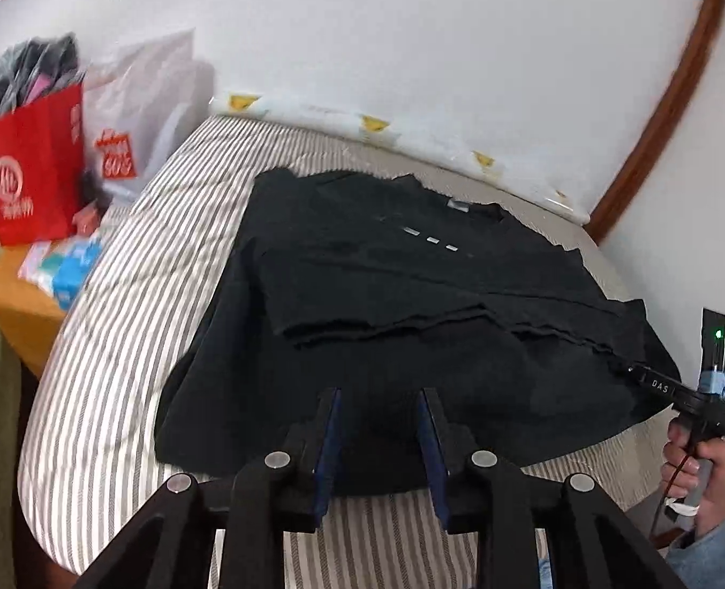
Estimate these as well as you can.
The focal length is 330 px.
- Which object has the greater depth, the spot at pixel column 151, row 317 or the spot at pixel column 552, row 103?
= spot at pixel column 552, row 103
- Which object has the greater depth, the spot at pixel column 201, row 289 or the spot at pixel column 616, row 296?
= spot at pixel column 616, row 296
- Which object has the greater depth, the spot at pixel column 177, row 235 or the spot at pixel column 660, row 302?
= spot at pixel column 660, row 302
